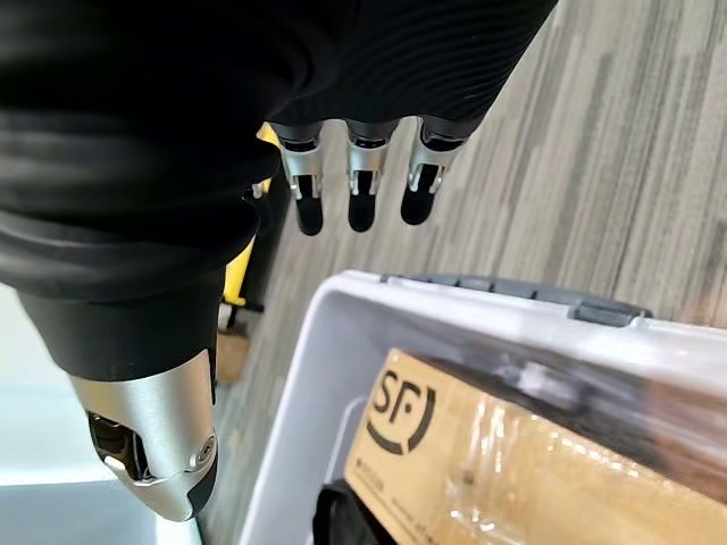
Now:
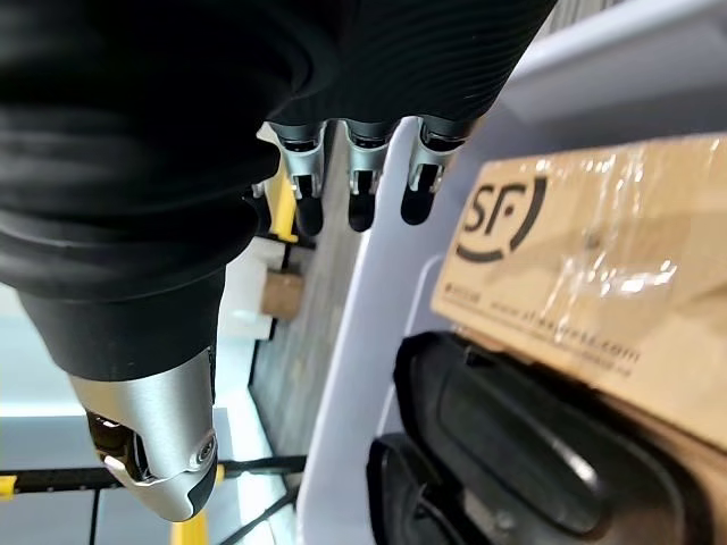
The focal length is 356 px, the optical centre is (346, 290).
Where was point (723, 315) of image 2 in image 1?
out of view
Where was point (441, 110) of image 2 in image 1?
on the gripper
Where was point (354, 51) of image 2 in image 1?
on the gripper
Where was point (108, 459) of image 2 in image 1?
on the gripper
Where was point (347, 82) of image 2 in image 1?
on the gripper
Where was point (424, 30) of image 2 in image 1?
on the gripper
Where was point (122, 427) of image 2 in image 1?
on the gripper
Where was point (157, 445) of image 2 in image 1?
on the gripper
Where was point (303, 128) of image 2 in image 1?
on the gripper
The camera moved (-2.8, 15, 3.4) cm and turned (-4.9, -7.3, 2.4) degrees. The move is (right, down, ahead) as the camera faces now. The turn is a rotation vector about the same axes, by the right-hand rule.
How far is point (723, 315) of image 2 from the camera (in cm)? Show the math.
Same point in image 1: out of view, so can't triangulate
Depth ≈ 13.9 cm
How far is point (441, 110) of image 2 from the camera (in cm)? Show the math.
Same point in image 1: it moves with the camera, so can't triangulate
Depth ≈ 8.8 cm
